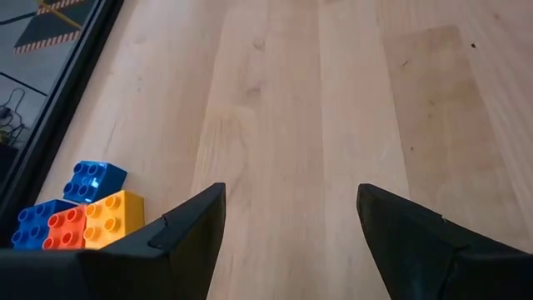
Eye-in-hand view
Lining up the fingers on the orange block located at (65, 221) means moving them 154 millimetres to the left and 54 millimetres down.
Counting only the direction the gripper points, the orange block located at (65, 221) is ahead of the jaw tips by 63 millimetres.
